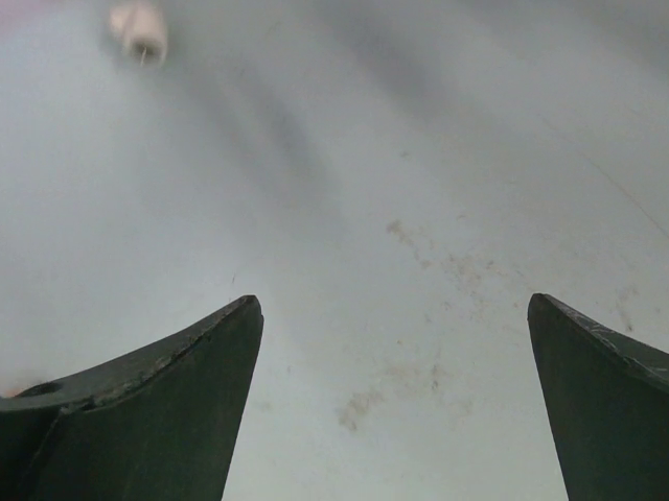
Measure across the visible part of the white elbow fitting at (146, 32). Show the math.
Physical span ≈ 5.3 cm
Endpoints: (110, 32), (167, 32)
Apparent span = 167 - 110 = 57 px
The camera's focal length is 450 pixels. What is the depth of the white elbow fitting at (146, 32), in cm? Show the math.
Distance = focal length × physical span / apparent span = 450 × 5.3 / 57 = 41.8 cm
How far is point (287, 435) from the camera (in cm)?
32.0
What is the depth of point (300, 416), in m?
0.324
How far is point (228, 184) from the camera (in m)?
0.395
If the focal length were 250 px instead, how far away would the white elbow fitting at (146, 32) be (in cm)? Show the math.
Distance = focal length × physical span / apparent span = 250 × 5.3 / 57 = 23.2 cm
